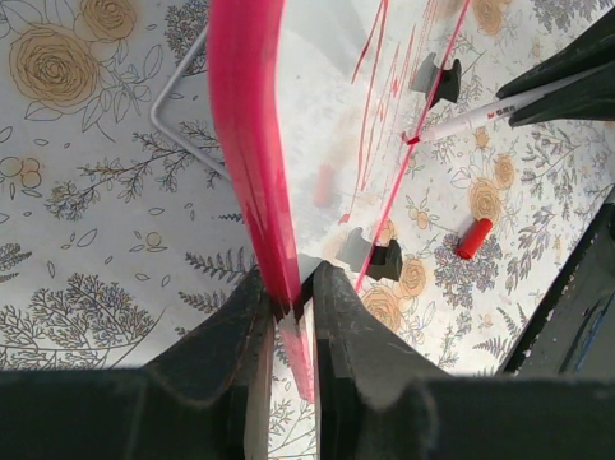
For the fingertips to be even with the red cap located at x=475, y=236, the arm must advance 17.2 centimetres.
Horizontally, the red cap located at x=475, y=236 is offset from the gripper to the right.
